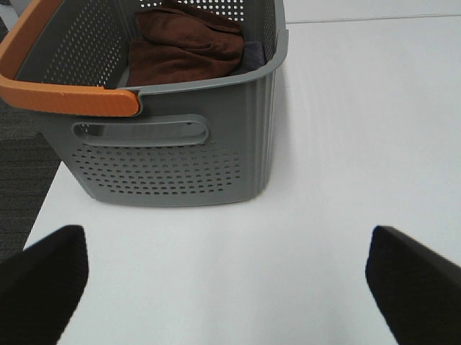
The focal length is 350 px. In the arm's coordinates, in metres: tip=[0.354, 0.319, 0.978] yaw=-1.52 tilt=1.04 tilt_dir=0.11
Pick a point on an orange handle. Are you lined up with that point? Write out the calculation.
Orange handle: at (43, 86)
Spot straight below the gripper: below the picture
Error right in the picture ≈ -0.150 m
Error up in the picture ≈ 0.167 m
Picture right, in the arm's axes = (cos(yaw), sin(yaw)) = (cos(-1.52), sin(-1.52)) = (0.051, -0.999)
Picture up, in the arm's axes = (-sin(yaw), cos(yaw)) = (0.999, 0.051)
Move = error right × picture right + error up × picture up = -0.150 × (0.051, -0.999) + 0.167 × (0.999, 0.051) = (0.159, 0.158) m
New position = tip + move = (0.354, 0.319) + (0.159, 0.158) = (0.513, 0.477) m
Distance to move = √(0.159² + 0.158²) = 0.224 m
Lined up (within 0.02 m)? 0.224 ≥ 0.02, so no
